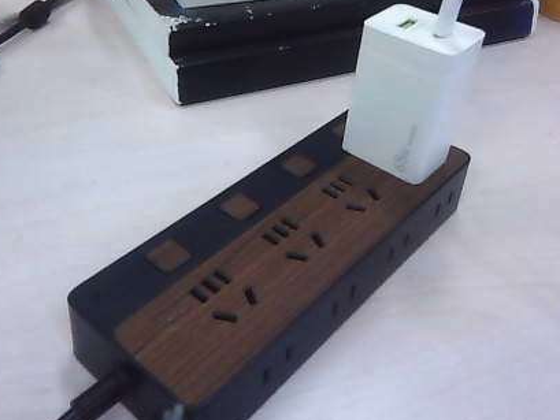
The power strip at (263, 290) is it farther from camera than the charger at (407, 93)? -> No
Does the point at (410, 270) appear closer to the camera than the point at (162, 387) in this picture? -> No
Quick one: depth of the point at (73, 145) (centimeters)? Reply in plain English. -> It's about 34.5cm away.
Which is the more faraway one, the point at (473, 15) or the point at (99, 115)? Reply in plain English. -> I think the point at (473, 15).
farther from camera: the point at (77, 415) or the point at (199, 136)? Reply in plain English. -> It's the point at (199, 136).
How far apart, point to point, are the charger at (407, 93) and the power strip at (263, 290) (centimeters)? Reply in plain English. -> ~10.6cm
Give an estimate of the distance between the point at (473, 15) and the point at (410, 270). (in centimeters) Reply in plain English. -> The distance is about 24.7cm.
